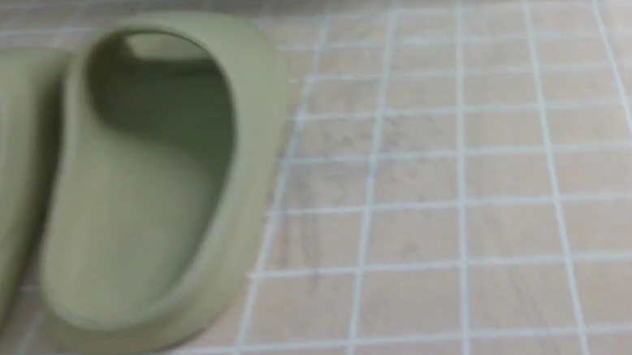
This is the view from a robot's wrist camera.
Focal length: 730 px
Confirm or deny: the green slipper at (177,89) is wider than 60 mm. Format: JSON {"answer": true}
From where this photo was taken, how far away is the green slipper at (177,89)? I need it in mm. Format: JSON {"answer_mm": 438}
